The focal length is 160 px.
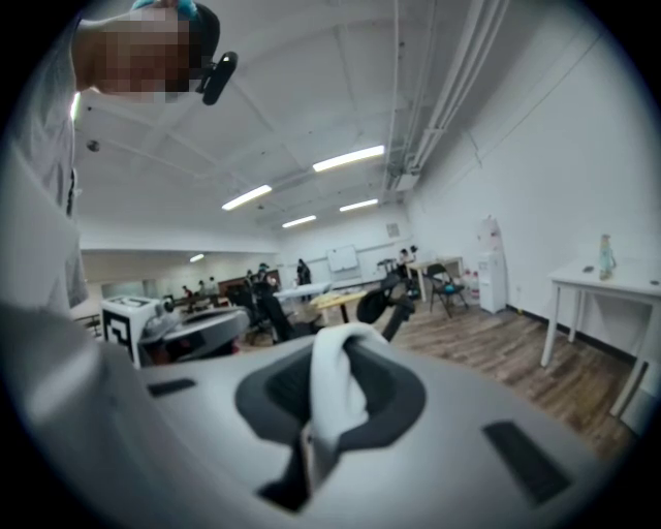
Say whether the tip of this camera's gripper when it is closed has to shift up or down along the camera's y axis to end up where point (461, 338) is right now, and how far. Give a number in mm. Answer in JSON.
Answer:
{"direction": "down", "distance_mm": 885}

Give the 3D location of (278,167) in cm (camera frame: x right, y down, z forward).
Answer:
(-138.4, -224.5, 334.4)

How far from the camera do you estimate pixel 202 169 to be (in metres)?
2.552

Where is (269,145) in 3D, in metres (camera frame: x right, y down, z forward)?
(-1.327, -2.306, 2.566)

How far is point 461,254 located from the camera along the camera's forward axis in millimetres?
2748

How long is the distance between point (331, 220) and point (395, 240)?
2.746 metres

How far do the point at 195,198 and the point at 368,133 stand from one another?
462.5cm

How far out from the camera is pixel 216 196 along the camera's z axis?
3.700 m

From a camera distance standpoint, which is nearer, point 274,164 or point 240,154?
point 240,154

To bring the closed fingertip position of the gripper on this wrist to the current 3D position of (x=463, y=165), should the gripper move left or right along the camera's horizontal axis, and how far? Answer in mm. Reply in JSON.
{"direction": "right", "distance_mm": 2174}

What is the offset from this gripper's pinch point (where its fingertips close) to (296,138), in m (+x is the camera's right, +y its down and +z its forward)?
(-0.753, -2.460, 2.482)

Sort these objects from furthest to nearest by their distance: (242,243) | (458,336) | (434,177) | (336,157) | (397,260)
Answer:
1. (397,260)
2. (242,243)
3. (434,177)
4. (336,157)
5. (458,336)

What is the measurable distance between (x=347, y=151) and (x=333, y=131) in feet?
2.384

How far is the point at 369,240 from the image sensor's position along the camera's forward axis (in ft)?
20.225

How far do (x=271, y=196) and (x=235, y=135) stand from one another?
238.2 cm

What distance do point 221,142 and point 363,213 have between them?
5.210 m

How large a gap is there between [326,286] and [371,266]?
329.9cm

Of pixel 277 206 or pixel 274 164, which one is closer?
pixel 274 164

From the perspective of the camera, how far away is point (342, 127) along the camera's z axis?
97.82 inches

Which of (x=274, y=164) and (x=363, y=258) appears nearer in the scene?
(x=274, y=164)

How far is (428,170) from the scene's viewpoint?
10.584 ft

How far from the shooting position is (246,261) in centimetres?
641.9

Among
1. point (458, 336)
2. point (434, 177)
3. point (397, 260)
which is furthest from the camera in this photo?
point (397, 260)

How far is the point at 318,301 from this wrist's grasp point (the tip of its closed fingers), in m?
1.864

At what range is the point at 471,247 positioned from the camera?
7.690 feet

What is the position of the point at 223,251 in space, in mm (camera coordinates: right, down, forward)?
(-3337, -252, 4069)

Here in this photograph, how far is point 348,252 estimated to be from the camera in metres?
6.273
